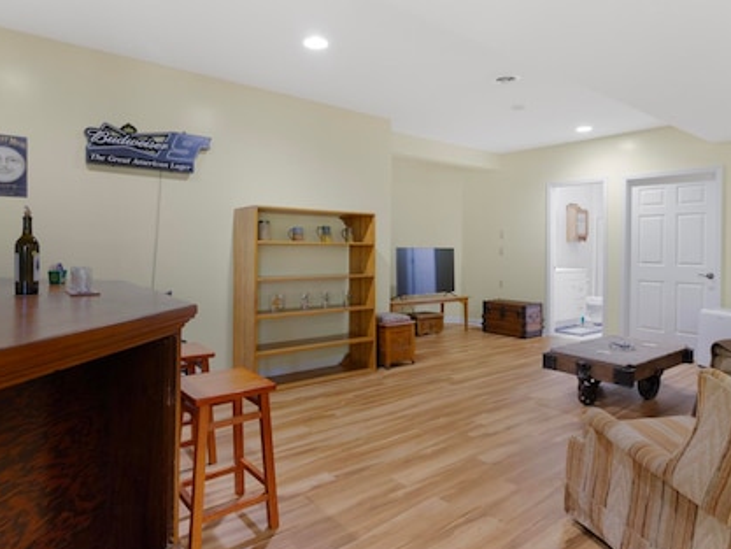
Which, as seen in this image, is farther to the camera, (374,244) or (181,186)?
(374,244)

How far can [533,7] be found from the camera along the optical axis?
7.27 ft

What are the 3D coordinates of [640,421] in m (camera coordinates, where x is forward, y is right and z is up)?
(2.13, 1.18, -0.63)

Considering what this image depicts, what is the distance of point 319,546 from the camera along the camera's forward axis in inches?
82.2

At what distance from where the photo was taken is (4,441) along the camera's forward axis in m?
1.04

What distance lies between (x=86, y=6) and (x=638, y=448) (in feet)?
11.9

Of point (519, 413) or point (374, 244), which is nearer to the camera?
point (519, 413)

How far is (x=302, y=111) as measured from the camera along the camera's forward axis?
461 centimetres

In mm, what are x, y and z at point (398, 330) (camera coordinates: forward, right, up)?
(4957, 335, -550)

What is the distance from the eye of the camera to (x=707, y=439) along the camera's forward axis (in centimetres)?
151

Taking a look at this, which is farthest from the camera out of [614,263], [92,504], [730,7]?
[614,263]

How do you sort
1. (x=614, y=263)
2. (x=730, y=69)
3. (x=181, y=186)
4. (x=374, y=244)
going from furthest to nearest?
(x=614, y=263) → (x=374, y=244) → (x=181, y=186) → (x=730, y=69)

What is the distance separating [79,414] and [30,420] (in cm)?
12

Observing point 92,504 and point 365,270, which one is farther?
point 365,270

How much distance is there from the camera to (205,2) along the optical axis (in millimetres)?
2782

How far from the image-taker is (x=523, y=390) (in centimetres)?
420

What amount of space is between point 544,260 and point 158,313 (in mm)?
6261

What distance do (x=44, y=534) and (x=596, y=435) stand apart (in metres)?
1.94

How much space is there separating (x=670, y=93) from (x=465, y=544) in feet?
10.9

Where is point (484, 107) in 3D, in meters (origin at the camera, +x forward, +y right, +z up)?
(4.83, 1.20, 1.68)

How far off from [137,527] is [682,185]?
6231 millimetres

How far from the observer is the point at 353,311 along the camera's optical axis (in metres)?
4.94

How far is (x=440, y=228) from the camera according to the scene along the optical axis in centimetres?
758
